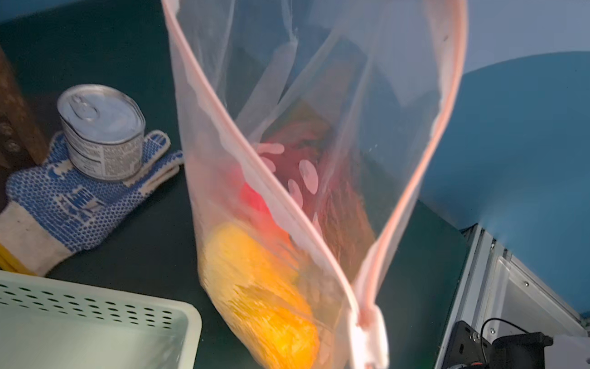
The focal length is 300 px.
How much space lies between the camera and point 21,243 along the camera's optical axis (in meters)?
0.300

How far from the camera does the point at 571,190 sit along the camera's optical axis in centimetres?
45.2

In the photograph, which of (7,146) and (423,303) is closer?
(7,146)

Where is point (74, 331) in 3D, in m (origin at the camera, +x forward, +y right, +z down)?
(0.281, -0.207, 0.129)

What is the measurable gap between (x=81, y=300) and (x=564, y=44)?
0.580m

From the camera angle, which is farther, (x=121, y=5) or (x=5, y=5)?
(x=121, y=5)

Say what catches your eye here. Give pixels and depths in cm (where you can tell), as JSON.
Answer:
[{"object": "small white plastic slider", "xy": [367, 342]}, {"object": "blue-dotted knit glove", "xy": [74, 209], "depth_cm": 33.4}, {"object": "silver tin can", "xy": [103, 130], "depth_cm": 32.8}]

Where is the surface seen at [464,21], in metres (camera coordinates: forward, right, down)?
(0.095, 0.050, -0.044)

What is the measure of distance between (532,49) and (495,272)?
0.328 m

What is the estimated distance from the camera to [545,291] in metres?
0.531

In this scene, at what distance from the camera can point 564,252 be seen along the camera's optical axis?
1.635 feet

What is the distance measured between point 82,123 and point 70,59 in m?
0.175

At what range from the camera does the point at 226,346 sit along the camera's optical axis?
0.314 metres

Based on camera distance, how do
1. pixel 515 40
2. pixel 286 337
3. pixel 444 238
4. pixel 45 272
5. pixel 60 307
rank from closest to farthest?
pixel 286 337
pixel 60 307
pixel 45 272
pixel 515 40
pixel 444 238

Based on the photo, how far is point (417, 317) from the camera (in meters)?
0.417

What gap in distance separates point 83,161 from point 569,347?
1.688ft

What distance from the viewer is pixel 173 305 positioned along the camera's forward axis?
9.86 inches

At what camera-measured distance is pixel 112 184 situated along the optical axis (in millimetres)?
360
